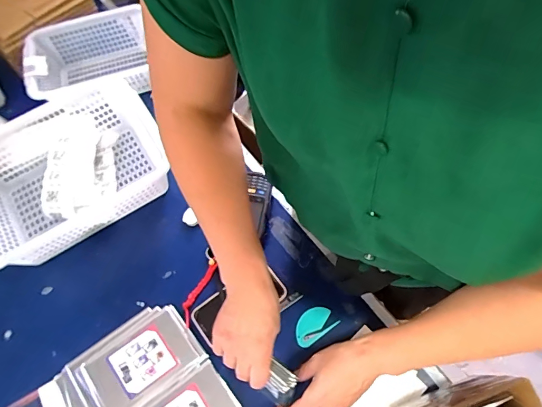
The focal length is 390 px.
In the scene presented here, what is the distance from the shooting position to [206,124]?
0.416 metres

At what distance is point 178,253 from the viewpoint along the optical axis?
70.6cm

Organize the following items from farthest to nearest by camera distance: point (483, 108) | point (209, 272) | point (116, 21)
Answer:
point (116, 21)
point (209, 272)
point (483, 108)

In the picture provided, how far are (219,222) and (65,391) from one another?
0.426 metres

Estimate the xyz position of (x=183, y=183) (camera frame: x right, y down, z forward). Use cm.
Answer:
(-9.2, -1.9, 42.2)

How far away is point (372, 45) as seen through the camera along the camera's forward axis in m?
0.202

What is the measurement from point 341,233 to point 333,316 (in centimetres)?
29.8

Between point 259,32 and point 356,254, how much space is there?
219 millimetres

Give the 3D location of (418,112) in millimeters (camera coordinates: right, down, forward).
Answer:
(80, -49, 208)

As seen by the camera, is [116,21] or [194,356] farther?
[116,21]

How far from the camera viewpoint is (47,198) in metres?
0.715

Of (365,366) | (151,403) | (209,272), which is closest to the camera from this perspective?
(365,366)

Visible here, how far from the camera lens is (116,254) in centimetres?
72.7

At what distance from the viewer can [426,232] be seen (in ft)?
0.860

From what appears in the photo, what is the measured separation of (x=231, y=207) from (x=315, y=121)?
7.66 inches

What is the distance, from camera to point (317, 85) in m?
0.240

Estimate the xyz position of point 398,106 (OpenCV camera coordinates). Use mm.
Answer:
(71, -53, 214)

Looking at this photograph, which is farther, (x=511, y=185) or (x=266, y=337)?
(x=266, y=337)

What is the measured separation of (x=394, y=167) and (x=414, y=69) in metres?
0.064

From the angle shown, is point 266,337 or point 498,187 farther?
point 266,337

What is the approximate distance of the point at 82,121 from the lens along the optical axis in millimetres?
800

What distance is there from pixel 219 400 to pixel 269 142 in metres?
0.403

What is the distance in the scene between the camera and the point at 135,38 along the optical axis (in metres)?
0.968
